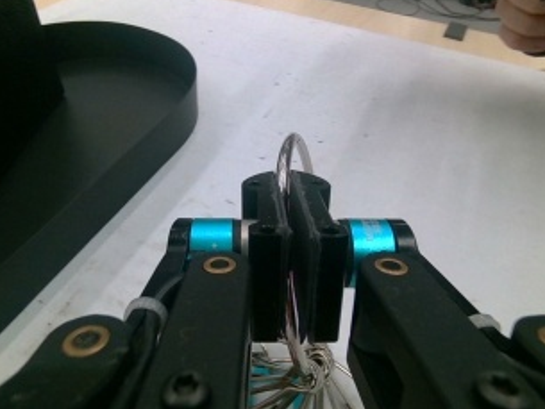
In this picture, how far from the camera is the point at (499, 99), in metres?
It's 0.313 m away.
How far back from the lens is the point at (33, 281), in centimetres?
Roughly 15.7 cm from the viewpoint.
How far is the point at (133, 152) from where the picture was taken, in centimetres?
Close to 19.3 cm.
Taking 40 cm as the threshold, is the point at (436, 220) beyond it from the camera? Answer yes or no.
no
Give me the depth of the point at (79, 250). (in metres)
That's 0.180 m.
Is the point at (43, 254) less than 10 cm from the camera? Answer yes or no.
no
